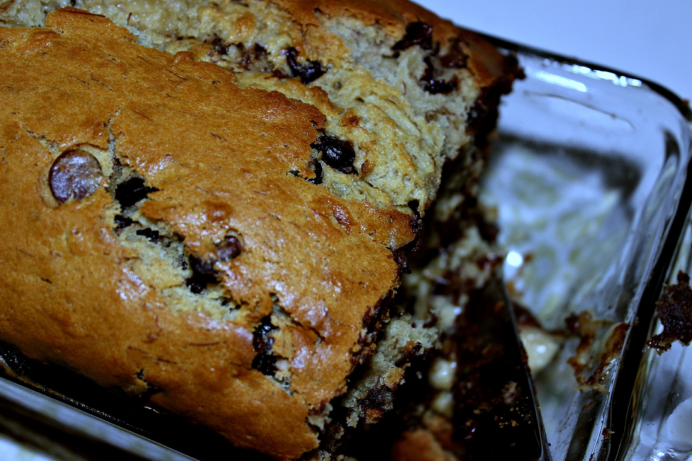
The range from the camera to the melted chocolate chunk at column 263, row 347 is 6 inches.
